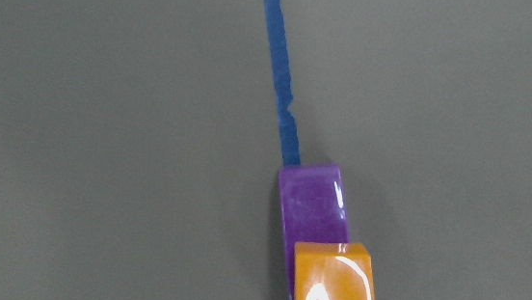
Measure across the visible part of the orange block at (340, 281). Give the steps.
Real size ≈ 3.1 cm
Opposite edges: (295, 281), (373, 281)
Size in pixels = 373 − 295 = 78 px
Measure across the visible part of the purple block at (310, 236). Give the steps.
Real size ≈ 3.2 cm
Opposite edges: (282, 240), (348, 233)
Size in pixels = √((348 − 282)² + (240 − 233)²) = 66 px
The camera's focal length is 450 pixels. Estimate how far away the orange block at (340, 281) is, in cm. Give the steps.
Depth = focal length × real size / size in pixels = 450 × 3.1 / 78 = 17.9 cm
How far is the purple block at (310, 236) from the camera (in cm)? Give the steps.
Depth = focal length × real size / size in pixels = 450 × 3.2 / 66 = 21.8 cm
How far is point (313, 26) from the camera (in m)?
0.247
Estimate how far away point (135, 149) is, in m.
0.242
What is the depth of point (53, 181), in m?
0.241
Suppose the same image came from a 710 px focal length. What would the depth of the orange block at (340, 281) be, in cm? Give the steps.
Depth = focal length × real size / size in pixels = 710 × 3.1 / 78 = 28.2 cm
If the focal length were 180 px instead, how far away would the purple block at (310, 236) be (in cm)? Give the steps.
Depth = focal length × real size / size in pixels = 180 × 3.2 / 66 = 8.7 cm
